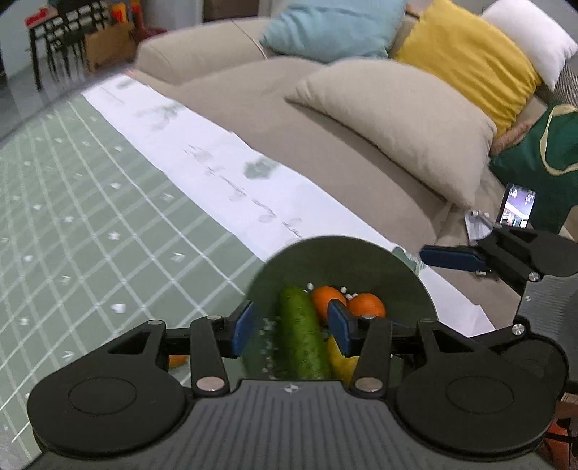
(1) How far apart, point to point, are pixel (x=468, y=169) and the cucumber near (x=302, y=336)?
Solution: Measured point to point, pixel (x=468, y=169) and the cucumber near (x=302, y=336) are 42.1 cm apart.
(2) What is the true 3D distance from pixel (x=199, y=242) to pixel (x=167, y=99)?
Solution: Pixel (x=199, y=242) and pixel (x=167, y=99) sit about 42.8 cm from each other.
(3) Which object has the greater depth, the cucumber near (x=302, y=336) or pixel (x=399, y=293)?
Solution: Looking at the cucumber near (x=302, y=336) and pixel (x=399, y=293), the one further back is pixel (x=399, y=293).
